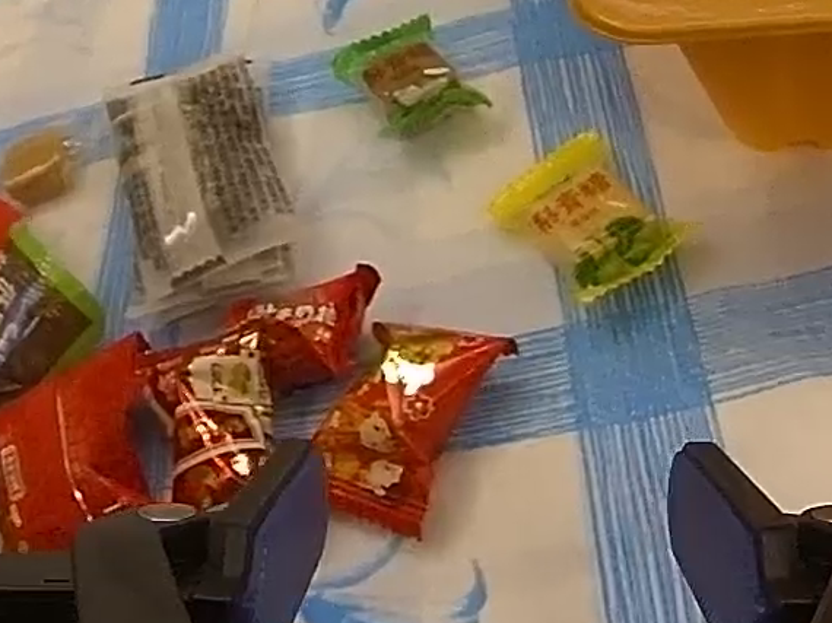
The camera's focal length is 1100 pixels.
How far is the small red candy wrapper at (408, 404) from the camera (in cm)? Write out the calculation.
Real size ≈ 4.3 cm
Edges: (352, 515), (447, 330)
Size in the image = √((447 − 352)² + (515 − 330)²) = 208 px
Depth = focal length × real size / size in the image = 1100 × 4.3 / 208 = 22.7 cm
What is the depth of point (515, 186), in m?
0.263
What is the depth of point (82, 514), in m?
0.204
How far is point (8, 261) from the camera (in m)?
0.268
